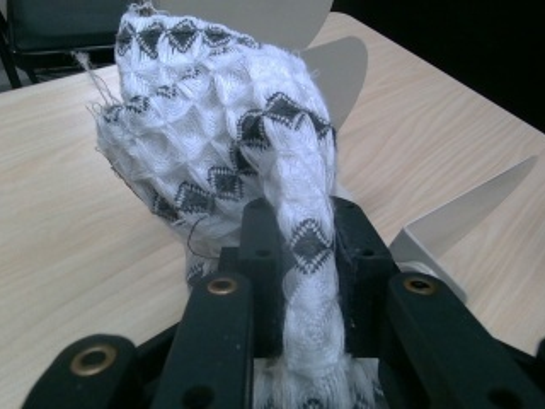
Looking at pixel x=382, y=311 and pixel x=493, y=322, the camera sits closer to pixel x=382, y=311.
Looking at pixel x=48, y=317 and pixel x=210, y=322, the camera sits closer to pixel x=210, y=322.
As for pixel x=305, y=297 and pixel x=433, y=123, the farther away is pixel x=433, y=123.
